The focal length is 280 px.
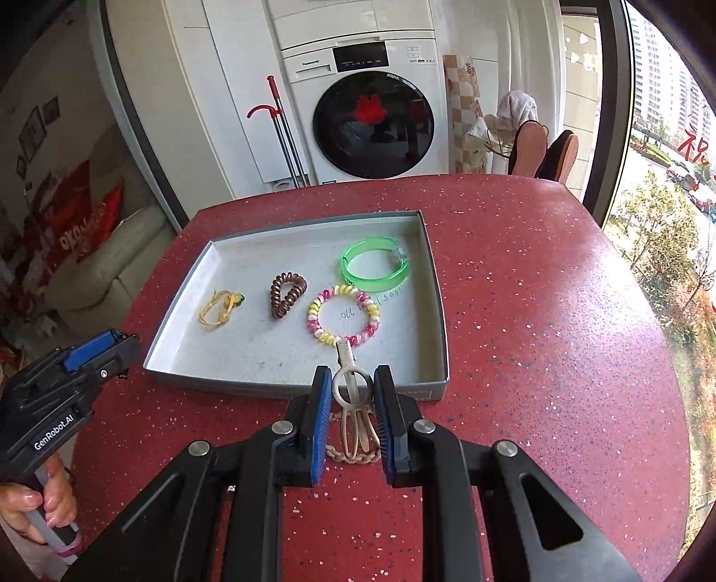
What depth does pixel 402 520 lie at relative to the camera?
145 millimetres

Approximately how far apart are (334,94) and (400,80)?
0.880 feet

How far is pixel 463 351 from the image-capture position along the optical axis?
22.2 centimetres

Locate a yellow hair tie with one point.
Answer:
(218, 306)

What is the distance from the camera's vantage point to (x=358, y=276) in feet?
0.969

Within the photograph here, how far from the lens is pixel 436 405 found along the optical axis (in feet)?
0.646

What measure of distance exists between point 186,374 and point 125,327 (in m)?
0.207

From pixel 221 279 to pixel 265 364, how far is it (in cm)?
16.4

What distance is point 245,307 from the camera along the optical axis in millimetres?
297

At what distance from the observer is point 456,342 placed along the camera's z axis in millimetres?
229

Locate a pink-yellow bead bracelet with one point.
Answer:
[343,320]

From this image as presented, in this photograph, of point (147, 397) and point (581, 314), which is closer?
point (581, 314)

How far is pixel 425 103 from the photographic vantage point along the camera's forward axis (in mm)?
847

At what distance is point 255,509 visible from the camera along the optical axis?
0.044 meters

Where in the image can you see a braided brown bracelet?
(354, 457)

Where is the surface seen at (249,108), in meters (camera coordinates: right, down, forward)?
(-0.432, -0.850, 0.901)

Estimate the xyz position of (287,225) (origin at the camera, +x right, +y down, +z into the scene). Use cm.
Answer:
(-8.0, -10.2, 33.6)

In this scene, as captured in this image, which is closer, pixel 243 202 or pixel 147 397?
pixel 147 397

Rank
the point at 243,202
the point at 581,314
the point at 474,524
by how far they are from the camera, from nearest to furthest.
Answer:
the point at 474,524, the point at 581,314, the point at 243,202

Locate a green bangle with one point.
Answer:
[375, 264]

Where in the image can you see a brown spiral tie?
[287,296]

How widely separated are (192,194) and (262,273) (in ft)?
2.900

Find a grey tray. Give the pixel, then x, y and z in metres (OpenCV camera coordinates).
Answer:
(441, 314), at (0.072, 0.006, 0.208)
